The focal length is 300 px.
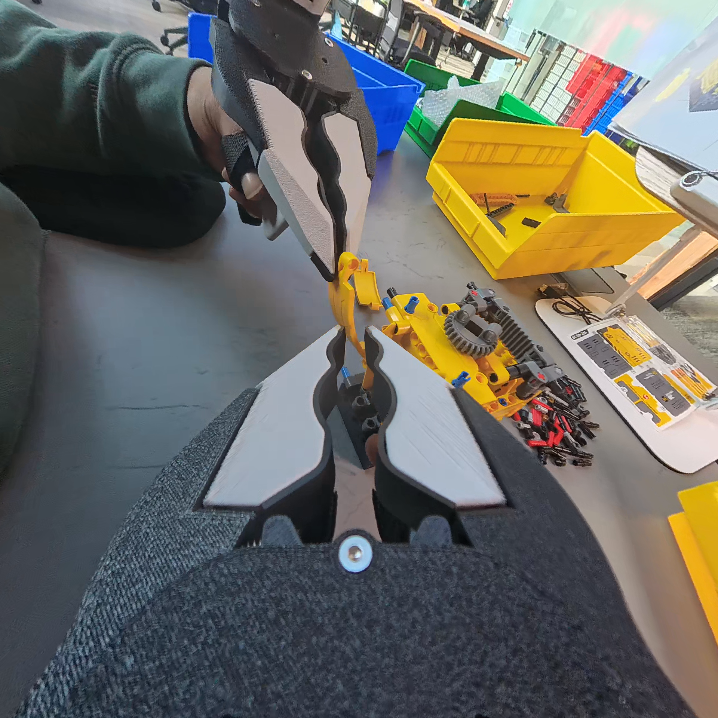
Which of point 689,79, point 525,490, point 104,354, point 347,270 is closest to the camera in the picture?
point 525,490

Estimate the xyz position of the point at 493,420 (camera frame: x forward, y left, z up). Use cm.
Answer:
(8.4, -3.8, -1.7)

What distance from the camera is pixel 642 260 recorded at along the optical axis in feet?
8.670

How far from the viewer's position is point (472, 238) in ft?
1.296

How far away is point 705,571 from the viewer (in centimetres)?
20.9

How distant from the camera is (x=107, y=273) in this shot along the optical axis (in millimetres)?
240

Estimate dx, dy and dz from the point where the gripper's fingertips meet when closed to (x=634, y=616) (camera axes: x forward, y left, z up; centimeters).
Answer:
(4.3, -18.0, -18.2)

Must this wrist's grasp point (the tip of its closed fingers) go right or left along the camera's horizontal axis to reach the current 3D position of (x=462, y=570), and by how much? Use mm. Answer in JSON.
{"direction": "right", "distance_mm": 17}

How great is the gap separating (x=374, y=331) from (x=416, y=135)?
0.683 m

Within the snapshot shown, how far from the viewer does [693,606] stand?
21.0 cm

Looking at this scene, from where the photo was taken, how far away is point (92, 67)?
0.680ft

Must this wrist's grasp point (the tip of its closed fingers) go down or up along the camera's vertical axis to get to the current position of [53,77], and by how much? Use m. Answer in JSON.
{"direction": "up", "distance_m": 0.184}

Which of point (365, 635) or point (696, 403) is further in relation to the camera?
point (696, 403)

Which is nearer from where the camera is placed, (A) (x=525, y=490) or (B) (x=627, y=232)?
(A) (x=525, y=490)

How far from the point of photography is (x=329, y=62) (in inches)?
6.91

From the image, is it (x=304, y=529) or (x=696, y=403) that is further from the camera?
(x=696, y=403)

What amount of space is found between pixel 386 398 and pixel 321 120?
16.0 centimetres

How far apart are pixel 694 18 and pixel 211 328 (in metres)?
5.023

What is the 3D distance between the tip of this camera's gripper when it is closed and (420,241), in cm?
30.3

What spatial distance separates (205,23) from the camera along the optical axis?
1.246ft

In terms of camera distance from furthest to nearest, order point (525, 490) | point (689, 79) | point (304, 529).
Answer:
1. point (689, 79)
2. point (304, 529)
3. point (525, 490)

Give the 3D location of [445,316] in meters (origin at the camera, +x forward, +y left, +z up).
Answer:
(0.167, -0.048, 0.024)

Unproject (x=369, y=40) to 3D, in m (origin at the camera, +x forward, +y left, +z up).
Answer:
(2.025, -0.072, 2.143)

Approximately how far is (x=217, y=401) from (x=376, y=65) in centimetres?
63.2

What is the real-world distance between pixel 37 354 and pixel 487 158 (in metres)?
0.568

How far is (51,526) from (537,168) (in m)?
0.701

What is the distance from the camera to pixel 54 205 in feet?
0.801
